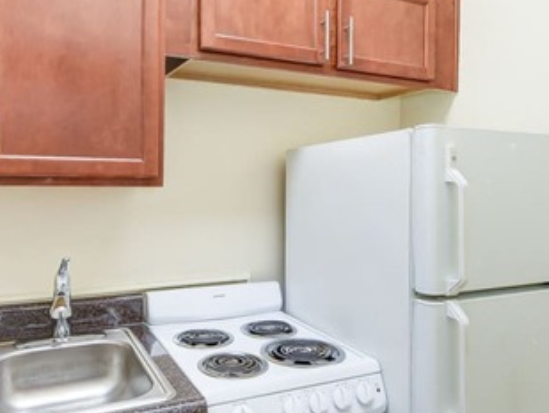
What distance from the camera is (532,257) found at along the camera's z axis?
1523 millimetres

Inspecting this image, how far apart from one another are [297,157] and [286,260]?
444mm

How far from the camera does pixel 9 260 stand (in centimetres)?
158

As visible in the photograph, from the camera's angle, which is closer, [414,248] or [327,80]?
[414,248]

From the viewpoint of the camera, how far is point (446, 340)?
4.53 ft

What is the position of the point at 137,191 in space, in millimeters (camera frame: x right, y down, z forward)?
(-534, -62, 1792)

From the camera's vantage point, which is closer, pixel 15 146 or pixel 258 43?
pixel 15 146

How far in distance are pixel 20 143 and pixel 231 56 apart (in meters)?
0.72

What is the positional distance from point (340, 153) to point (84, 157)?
838mm

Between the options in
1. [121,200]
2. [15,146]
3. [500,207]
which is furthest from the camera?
[121,200]

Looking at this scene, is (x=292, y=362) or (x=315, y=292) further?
(x=315, y=292)

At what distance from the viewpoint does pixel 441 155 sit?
1.34 metres

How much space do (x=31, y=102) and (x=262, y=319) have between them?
119cm

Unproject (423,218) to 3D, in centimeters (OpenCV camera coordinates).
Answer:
(40, 3, 136)

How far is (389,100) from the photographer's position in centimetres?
237

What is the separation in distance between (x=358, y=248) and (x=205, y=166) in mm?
712

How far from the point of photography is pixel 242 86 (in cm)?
200

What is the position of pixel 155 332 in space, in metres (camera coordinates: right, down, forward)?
(-0.44, 0.45, 1.73)

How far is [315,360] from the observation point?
1.54 metres

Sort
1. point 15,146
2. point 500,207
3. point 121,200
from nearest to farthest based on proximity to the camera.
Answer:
point 15,146 → point 500,207 → point 121,200

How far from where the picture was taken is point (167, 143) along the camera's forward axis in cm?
183

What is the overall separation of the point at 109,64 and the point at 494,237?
1216mm

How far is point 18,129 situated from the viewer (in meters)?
1.22
